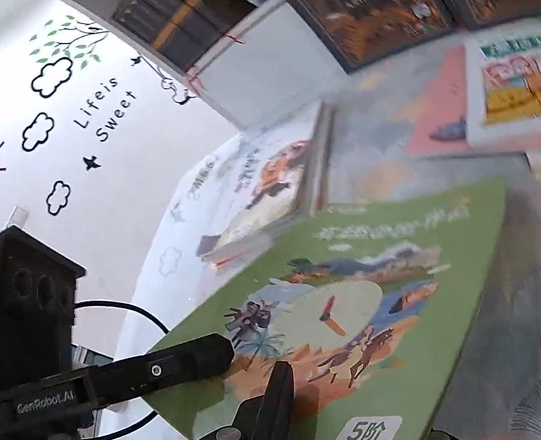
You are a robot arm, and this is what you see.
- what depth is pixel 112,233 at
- about 60.4 inches
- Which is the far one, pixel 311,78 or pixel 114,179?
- pixel 114,179
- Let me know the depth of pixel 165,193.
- about 70.5 inches
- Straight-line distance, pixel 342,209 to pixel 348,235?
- about 1.9 inches
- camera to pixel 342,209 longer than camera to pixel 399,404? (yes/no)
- yes
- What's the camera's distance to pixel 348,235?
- about 8.6 inches
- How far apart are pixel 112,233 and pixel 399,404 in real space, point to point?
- about 66.5 inches
